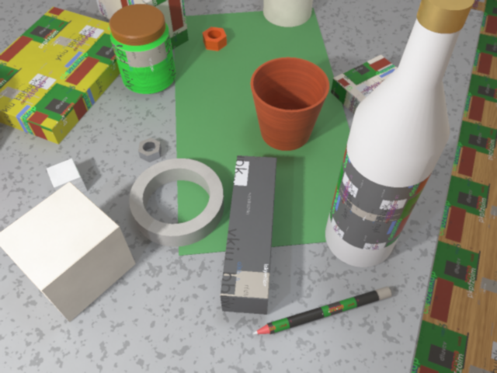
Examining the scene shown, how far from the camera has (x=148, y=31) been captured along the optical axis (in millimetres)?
599

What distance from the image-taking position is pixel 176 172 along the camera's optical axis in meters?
0.576

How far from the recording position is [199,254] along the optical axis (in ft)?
1.750

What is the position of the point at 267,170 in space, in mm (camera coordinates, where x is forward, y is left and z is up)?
(546, -21, 18)

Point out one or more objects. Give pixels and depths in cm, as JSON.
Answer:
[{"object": "cup", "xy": [290, 94], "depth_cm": 62.5}]

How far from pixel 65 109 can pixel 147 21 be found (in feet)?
0.504

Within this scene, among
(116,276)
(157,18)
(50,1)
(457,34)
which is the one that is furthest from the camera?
(50,1)

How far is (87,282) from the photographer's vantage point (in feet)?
1.552

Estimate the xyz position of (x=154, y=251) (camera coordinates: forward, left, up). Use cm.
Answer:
(53.6, 10.4, -7.2)

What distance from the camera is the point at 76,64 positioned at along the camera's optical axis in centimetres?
66.8

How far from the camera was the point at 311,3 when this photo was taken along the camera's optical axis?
74.9 centimetres

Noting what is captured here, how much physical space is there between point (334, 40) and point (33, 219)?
1.661 ft

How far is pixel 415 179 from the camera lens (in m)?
0.395

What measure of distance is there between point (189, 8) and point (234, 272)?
49.4 cm

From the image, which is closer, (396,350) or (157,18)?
(396,350)

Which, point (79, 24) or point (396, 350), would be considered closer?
point (396, 350)

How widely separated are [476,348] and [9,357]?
124.9 centimetres

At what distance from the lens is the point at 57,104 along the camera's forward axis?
2.048ft
